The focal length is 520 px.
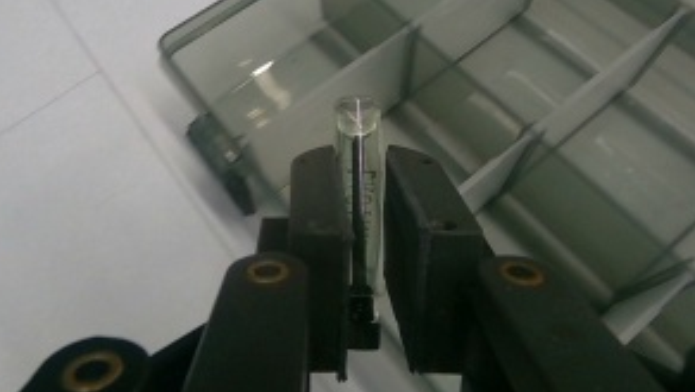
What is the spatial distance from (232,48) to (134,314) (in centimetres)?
9.5

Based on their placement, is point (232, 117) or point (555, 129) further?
point (232, 117)

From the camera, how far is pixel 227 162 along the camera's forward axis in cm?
15.1

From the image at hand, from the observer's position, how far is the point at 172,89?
0.199 metres

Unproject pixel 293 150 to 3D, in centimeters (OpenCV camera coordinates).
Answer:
(-1.7, -1.5, 16.4)

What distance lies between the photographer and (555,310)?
6.4 centimetres

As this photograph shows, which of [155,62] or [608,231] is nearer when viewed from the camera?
[608,231]

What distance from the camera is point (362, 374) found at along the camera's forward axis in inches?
6.22

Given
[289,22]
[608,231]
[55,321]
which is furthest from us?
[289,22]

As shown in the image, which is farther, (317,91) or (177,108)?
(177,108)

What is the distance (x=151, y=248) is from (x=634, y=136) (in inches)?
6.71

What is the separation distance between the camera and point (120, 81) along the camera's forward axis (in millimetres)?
201

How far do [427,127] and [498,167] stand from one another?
4.9 cm

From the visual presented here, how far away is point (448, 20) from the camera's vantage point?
0.166m

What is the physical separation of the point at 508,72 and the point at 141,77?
0.469 ft

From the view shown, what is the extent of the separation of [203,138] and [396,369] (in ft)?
0.294

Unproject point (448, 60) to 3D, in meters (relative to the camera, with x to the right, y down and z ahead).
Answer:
(0.030, -0.040, 0.153)

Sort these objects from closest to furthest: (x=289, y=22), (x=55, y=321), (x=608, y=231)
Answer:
(x=608, y=231)
(x=55, y=321)
(x=289, y=22)

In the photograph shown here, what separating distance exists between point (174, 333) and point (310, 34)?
4.81 inches

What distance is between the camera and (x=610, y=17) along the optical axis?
203 millimetres

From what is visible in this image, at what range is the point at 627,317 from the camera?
13.8cm

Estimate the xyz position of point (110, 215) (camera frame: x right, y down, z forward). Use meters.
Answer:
(-0.084, 0.007, 0.180)

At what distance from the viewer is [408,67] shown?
0.171 meters
